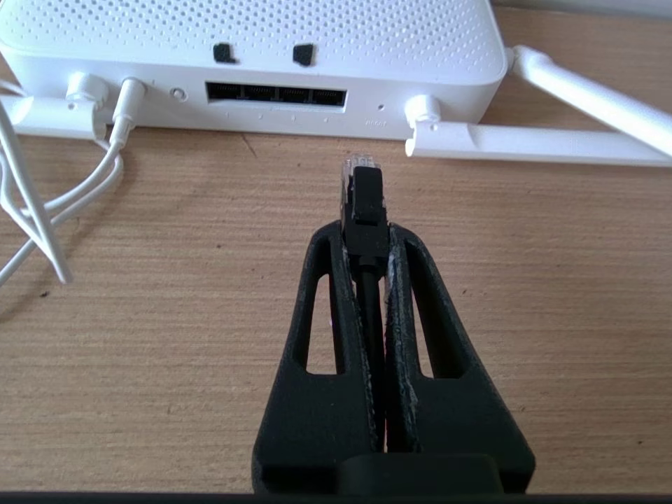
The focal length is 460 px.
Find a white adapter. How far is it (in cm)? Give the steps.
Position in the image: (404, 50)
Opposite edges: (12, 70), (507, 70)
Span in pixels = 507 − 12 = 495 px
Actual span ≈ 18.7 cm
Distance = focal length × actual span / span in pixels = 460 × 18.7 / 495 = 17.4 cm
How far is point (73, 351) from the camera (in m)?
0.14
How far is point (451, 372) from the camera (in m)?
0.09
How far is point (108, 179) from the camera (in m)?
0.17
